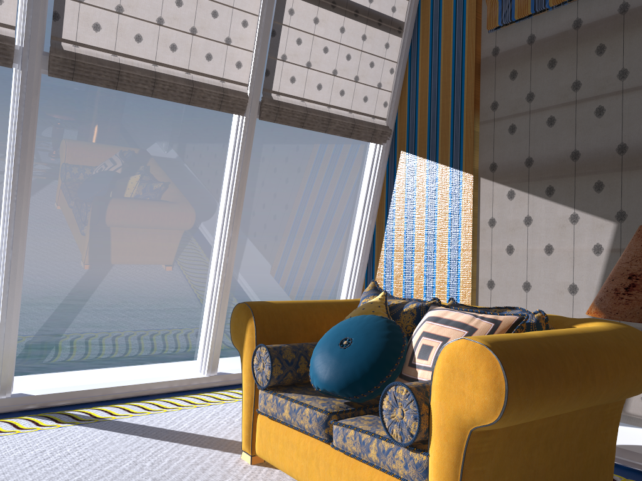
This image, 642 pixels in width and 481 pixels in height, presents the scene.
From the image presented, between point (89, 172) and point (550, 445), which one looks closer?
point (550, 445)

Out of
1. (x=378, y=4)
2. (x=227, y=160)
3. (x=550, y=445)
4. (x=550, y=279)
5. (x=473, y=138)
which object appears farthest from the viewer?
(x=227, y=160)

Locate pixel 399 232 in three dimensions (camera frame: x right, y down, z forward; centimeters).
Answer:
(60, -13, 502)

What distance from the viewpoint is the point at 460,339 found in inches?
69.0

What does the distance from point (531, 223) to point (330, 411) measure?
2.35 m

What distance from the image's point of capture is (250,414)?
2839mm

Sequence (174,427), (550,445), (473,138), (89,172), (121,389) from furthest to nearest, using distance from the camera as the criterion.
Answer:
(89,172) → (473,138) → (121,389) → (174,427) → (550,445)

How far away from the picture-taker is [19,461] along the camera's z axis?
9.15 feet

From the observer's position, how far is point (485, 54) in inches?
173

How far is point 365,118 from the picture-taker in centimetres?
494

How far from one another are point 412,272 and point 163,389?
7.41 feet

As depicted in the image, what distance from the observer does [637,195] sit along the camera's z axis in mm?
3424

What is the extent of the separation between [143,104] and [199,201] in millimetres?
5120

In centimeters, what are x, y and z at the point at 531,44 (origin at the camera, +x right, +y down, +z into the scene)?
(145, -147, 405)

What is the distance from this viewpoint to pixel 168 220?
86.1 feet

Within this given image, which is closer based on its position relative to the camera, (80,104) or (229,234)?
(229,234)

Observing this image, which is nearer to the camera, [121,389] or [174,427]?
[174,427]

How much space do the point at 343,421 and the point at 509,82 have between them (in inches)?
119

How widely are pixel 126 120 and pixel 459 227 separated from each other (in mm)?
24090

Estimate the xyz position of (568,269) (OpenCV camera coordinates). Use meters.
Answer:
(1.59, 0.16, 3.76)

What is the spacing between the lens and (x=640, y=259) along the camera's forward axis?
48.6 inches

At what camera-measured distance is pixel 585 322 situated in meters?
2.29

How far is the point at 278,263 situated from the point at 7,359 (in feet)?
83.3
